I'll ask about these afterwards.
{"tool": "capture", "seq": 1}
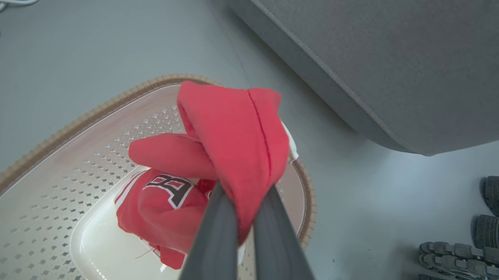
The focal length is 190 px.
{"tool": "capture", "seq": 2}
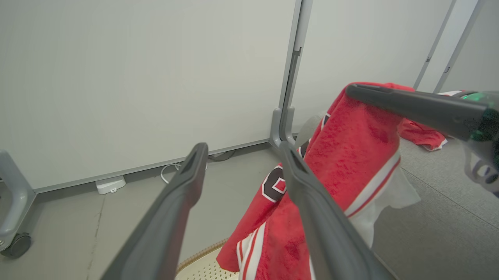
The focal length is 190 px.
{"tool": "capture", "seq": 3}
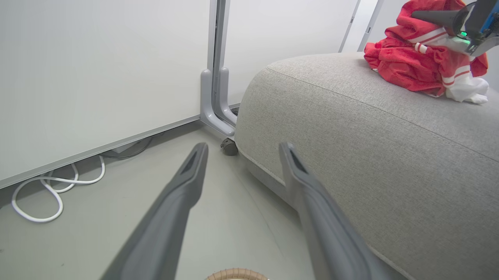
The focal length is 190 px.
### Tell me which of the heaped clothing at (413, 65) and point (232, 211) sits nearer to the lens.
heaped clothing at (413, 65)

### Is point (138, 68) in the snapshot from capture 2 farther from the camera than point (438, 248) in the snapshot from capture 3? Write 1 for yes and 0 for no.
1

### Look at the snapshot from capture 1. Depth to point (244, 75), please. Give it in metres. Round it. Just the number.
0.43

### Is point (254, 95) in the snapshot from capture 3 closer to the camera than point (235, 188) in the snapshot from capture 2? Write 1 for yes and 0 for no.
1

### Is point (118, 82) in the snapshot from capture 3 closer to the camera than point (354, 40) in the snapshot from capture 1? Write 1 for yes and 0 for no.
0

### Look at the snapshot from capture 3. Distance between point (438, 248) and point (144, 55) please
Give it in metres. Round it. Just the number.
0.66

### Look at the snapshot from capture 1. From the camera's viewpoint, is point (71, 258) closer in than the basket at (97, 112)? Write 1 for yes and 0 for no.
0

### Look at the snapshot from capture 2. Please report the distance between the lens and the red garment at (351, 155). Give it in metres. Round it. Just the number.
0.14

